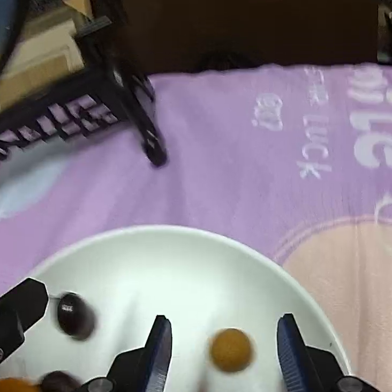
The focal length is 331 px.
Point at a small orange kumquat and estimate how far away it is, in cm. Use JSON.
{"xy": [230, 349], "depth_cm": 17.6}
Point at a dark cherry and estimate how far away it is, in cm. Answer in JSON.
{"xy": [72, 313], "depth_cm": 20.1}
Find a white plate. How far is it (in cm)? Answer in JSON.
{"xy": [178, 250], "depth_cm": 21.4}
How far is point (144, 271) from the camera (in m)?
0.22
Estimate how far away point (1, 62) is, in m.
0.23
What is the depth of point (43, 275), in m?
0.21
